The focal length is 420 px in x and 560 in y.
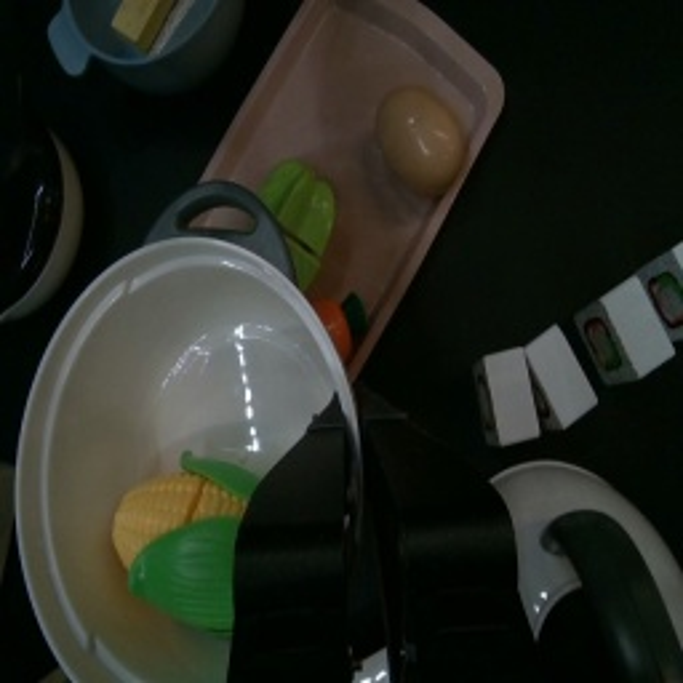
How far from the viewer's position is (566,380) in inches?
9.12

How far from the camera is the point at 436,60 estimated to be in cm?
29.0

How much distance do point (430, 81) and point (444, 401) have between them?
0.169m

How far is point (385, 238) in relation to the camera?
0.934 feet

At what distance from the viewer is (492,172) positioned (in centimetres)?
28.4

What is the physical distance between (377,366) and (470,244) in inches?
3.47

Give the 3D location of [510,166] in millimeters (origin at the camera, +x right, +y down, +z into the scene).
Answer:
(114, -91, 283)

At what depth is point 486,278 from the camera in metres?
0.276

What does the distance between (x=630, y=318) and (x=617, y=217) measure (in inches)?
2.62

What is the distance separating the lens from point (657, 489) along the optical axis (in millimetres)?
250

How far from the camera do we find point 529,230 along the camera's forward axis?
0.907ft

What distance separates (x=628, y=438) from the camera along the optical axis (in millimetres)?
255

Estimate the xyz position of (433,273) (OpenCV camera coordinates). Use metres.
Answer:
(0.061, -0.036, 0.281)

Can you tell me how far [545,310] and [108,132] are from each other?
1.087ft

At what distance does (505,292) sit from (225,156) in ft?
0.663

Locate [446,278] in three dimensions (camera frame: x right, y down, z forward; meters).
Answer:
(0.069, -0.033, 0.279)

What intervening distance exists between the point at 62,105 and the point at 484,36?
1.061ft

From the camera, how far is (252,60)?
1.019 ft
